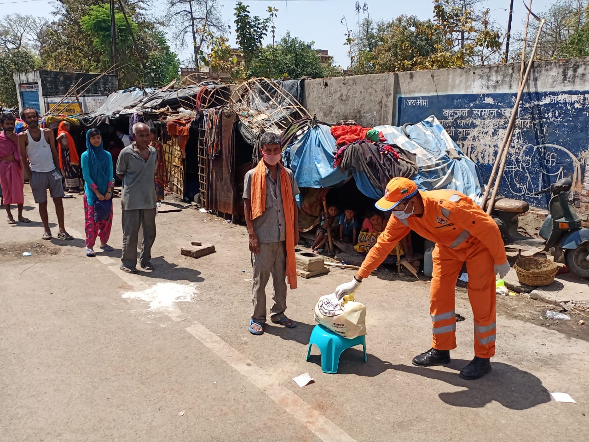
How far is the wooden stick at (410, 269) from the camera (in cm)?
642.2
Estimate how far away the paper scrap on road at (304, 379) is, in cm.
360.0
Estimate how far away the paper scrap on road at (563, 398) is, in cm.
339.1
